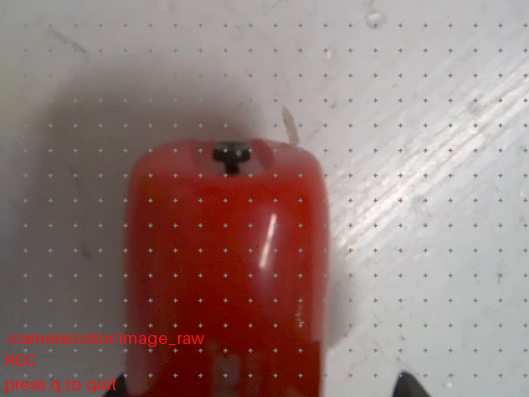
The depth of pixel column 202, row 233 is 6.8 cm.
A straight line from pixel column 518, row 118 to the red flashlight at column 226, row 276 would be 7.9 cm long.
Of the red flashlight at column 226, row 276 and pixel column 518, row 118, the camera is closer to the red flashlight at column 226, row 276.
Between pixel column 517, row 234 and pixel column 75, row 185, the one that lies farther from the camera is pixel column 517, row 234.
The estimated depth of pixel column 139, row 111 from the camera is 8.9 cm.
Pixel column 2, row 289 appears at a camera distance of 9.8 cm.
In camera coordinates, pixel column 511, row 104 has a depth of 10.1 cm.
